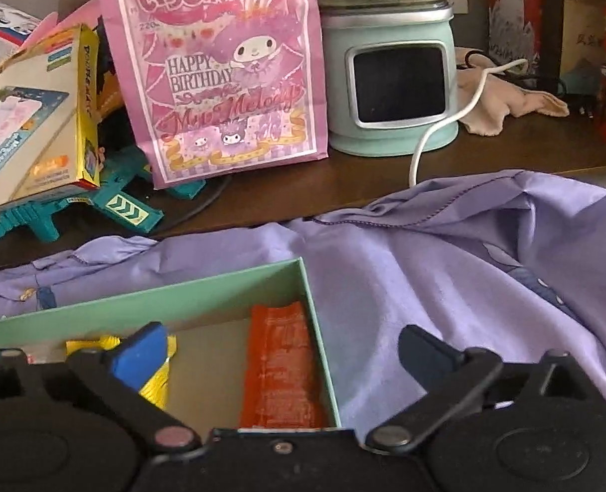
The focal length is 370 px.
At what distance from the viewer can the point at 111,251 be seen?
0.371m

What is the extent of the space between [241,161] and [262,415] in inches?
10.83

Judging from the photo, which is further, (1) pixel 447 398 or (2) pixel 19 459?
(1) pixel 447 398

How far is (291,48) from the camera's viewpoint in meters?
0.339

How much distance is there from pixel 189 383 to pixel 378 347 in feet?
0.488

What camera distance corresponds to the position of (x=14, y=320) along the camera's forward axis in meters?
0.270

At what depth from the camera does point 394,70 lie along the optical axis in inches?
14.33

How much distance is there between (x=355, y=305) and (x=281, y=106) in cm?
23.1

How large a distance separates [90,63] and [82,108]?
0.083 metres

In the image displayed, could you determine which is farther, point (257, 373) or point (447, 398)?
point (257, 373)

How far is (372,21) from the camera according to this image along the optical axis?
0.324 m

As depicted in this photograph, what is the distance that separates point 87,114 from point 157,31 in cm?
18.6

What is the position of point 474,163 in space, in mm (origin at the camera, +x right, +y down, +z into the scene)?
(207, -98, 404)

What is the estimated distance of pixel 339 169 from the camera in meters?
0.434

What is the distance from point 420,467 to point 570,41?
0.665 m

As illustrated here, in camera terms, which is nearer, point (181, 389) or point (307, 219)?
point (181, 389)

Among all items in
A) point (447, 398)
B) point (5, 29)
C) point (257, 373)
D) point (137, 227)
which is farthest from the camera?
point (5, 29)

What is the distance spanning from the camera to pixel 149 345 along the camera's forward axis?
109 millimetres

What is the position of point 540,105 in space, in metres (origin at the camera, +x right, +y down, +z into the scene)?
(0.371, -0.213, 0.458)

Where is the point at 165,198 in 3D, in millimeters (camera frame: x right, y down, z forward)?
(-168, -58, 431)

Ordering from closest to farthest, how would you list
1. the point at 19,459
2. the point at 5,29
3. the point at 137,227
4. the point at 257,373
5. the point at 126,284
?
the point at 19,459 < the point at 257,373 < the point at 126,284 < the point at 137,227 < the point at 5,29

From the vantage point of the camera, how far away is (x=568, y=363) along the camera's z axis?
0.243 ft

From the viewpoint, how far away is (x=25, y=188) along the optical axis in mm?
354
